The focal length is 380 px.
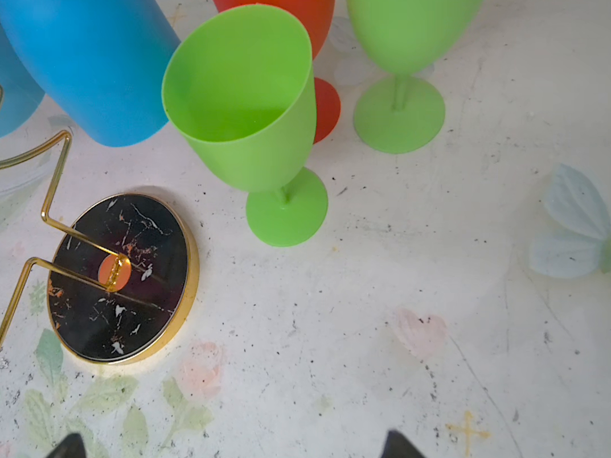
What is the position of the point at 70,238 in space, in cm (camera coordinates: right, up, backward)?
(-23.7, -0.9, -34.8)

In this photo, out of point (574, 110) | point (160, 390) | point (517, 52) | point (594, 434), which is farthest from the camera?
point (517, 52)

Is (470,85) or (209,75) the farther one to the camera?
(470,85)

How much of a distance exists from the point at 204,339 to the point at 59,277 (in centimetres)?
16.0

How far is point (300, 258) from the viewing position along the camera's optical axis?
0.335m

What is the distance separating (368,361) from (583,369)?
0.440 ft

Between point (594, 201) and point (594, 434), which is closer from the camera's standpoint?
point (594, 434)

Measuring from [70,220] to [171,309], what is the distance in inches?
6.82

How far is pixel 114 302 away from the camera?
322mm

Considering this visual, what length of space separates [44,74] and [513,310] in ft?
1.086

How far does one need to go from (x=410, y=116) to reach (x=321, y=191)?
0.100m

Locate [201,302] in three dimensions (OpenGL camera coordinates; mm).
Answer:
(-96, -63, -333)

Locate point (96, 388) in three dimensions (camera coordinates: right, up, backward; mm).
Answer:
(-191, -138, -318)

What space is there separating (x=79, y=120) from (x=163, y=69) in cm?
5.7

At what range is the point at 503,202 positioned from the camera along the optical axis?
33.1 centimetres

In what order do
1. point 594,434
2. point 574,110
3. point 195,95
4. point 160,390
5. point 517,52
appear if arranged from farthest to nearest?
1. point 517,52
2. point 574,110
3. point 160,390
4. point 594,434
5. point 195,95

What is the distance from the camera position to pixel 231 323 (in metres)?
0.324

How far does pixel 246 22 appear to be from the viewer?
220mm

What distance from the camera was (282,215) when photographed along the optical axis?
0.349 meters

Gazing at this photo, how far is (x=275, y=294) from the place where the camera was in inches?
12.89

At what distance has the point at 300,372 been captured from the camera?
1.002 feet

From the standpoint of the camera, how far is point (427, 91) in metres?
0.370

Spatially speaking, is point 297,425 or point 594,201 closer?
point 297,425
